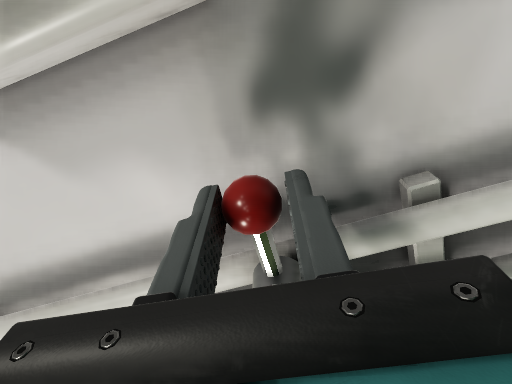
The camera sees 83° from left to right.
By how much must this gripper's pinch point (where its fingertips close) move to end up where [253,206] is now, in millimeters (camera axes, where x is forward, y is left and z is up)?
(-23, 1, -5)

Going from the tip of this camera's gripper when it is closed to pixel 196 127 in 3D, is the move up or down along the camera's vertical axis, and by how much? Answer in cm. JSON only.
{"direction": "up", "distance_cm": 4.0}

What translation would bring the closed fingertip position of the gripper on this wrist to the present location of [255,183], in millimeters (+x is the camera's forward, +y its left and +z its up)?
(-19, 0, 5)

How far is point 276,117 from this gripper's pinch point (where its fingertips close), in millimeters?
51

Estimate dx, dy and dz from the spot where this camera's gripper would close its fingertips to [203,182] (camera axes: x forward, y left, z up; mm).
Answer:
(41, 34, 8)

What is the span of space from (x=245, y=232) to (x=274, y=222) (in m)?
0.01

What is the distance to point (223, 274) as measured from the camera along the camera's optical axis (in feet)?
0.62

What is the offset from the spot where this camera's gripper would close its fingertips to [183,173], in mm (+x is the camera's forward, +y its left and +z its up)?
(38, 47, 13)

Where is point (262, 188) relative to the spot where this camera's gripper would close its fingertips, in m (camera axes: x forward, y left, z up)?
(-0.020, -0.004, 0.003)

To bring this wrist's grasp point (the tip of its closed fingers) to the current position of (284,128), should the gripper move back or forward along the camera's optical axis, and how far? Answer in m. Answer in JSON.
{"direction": "forward", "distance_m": 0.023}

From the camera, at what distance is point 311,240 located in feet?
0.31

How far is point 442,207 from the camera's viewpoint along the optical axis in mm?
168

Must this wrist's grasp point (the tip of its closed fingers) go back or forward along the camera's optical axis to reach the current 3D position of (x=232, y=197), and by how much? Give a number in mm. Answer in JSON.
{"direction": "back", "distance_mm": 20}

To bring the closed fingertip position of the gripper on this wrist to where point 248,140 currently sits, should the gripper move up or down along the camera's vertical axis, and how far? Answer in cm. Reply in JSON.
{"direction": "up", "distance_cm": 3.3}

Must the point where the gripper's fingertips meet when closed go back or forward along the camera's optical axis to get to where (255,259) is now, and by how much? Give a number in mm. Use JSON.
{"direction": "forward", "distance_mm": 34}

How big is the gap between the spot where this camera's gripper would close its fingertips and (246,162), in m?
0.04

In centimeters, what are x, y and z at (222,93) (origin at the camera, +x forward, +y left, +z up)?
(16.6, 1.9, 5.6)

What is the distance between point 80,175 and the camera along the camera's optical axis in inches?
7.58

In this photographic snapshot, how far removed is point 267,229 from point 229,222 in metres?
0.02

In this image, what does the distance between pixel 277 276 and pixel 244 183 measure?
5.8cm
